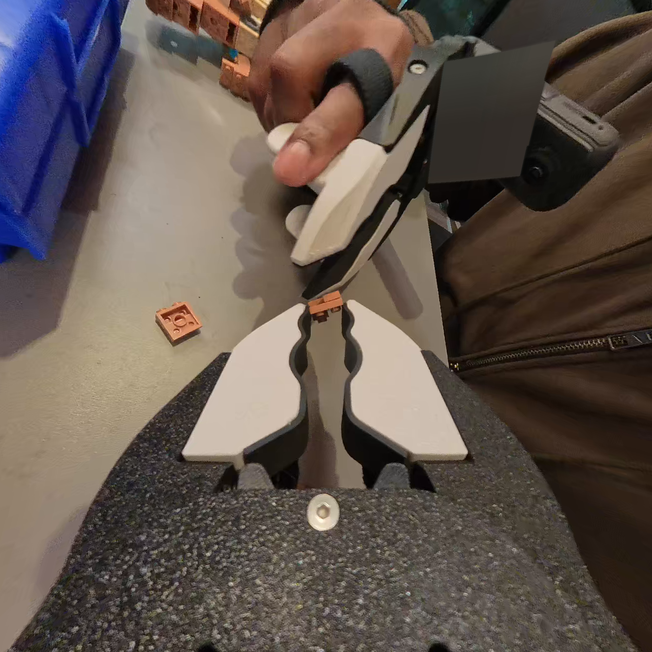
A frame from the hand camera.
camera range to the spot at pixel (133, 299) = 14 cm
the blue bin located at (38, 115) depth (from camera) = 9 cm
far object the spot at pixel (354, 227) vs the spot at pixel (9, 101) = the spot at pixel (354, 227)
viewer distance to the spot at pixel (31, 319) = 12 cm
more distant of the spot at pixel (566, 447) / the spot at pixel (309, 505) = the spot at pixel (566, 447)
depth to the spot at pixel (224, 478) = 6 cm
